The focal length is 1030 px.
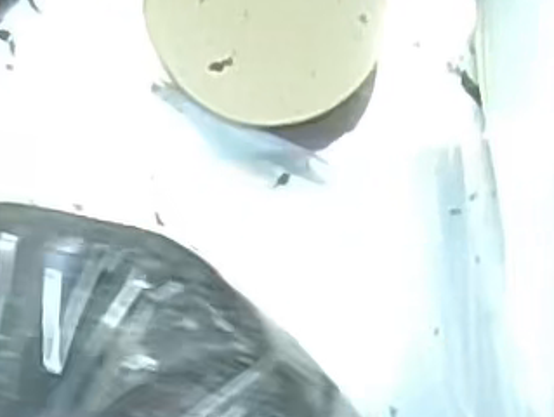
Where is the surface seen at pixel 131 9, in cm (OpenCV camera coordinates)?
(-10.6, -14.4, 75.2)

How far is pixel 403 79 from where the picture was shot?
74.0cm

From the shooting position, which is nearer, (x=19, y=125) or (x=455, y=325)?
(x=455, y=325)

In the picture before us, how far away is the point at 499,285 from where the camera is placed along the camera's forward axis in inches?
25.88

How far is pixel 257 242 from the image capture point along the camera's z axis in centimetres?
72.6

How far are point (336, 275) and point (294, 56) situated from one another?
15.2cm

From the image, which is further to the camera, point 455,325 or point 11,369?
point 455,325

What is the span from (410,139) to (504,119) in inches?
2.71

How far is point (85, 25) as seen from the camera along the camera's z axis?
75.7 cm

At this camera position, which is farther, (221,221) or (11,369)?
(221,221)

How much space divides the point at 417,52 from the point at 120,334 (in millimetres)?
493

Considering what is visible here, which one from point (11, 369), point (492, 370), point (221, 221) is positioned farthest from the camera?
point (221, 221)

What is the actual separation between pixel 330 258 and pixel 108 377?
43.1 cm

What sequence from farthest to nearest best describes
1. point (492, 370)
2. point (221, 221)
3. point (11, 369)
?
point (221, 221)
point (492, 370)
point (11, 369)

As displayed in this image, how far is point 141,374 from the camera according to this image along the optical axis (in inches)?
11.51

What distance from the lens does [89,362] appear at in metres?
0.295

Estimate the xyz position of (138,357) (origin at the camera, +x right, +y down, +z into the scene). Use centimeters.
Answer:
(-4.0, 4.3, 29.5)

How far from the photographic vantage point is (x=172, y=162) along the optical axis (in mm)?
732

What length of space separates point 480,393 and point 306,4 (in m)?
0.279

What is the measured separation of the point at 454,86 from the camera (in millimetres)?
737

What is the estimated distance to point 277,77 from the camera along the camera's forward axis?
0.693 metres

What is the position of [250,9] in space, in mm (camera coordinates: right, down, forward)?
(-18, -133, 697)

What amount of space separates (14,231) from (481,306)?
41.8 cm
